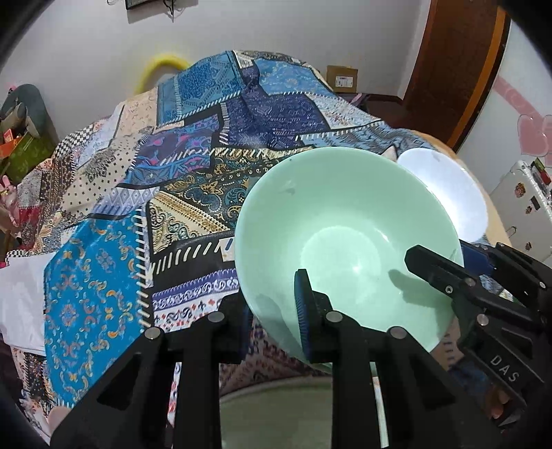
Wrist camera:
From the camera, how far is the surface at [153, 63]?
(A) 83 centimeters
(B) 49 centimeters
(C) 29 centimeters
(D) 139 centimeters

A

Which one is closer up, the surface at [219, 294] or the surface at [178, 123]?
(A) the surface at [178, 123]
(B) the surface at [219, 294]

B

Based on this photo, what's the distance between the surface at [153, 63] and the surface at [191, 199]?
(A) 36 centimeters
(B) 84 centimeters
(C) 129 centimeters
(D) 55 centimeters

C

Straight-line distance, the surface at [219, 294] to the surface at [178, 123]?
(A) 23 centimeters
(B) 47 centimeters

B

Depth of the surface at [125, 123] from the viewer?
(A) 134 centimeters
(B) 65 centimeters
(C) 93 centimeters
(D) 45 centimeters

D

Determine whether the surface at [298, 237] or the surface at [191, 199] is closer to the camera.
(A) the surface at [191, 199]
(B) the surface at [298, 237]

B

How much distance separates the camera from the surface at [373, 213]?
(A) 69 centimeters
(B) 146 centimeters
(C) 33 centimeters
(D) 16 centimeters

D

